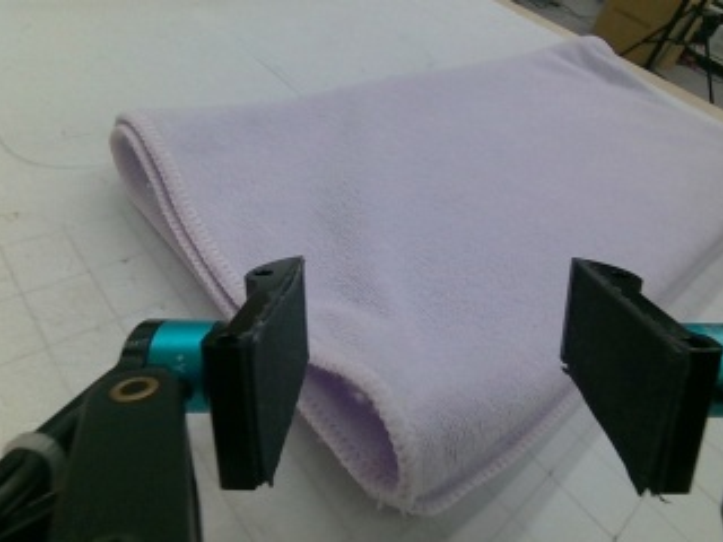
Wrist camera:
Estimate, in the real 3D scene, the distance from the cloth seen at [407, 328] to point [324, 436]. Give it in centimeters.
6
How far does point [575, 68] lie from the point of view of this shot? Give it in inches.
14
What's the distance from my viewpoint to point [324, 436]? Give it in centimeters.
11
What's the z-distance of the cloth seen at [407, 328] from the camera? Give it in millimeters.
167
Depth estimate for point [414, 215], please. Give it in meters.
0.21
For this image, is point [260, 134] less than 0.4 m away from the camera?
yes
